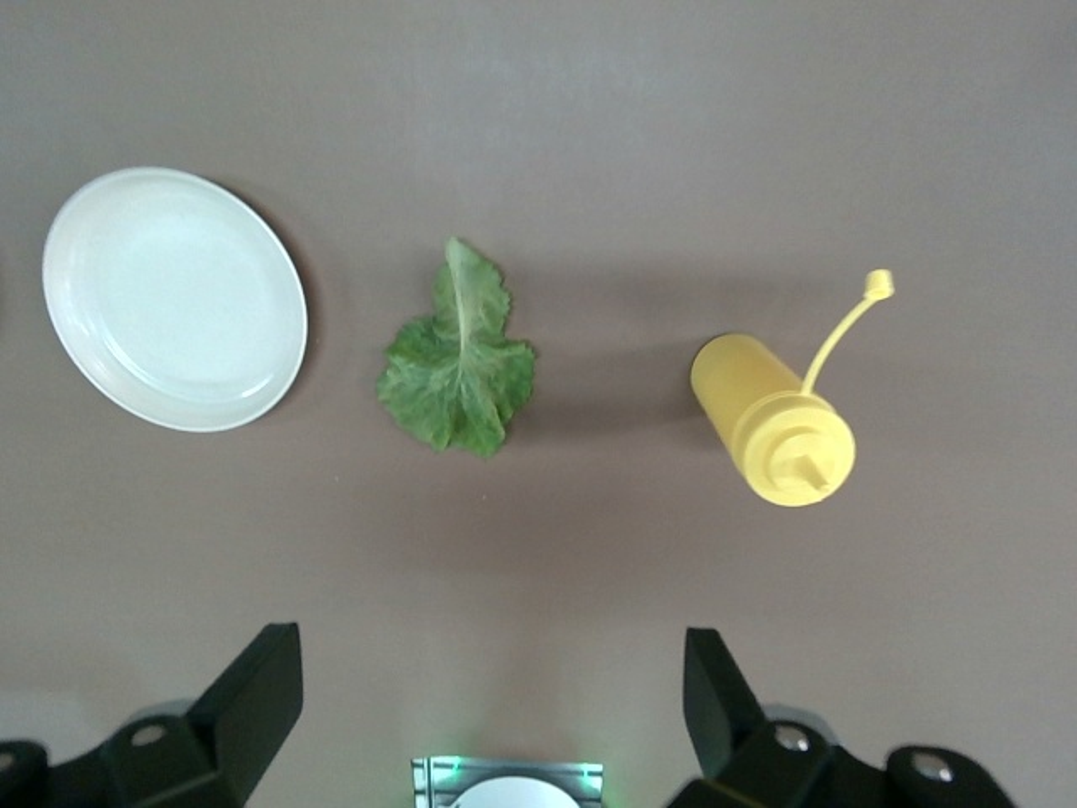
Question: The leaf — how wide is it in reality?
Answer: 0.110 meters

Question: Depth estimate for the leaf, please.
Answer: 0.511 meters

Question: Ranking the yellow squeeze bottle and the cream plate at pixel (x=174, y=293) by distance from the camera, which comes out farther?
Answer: the cream plate

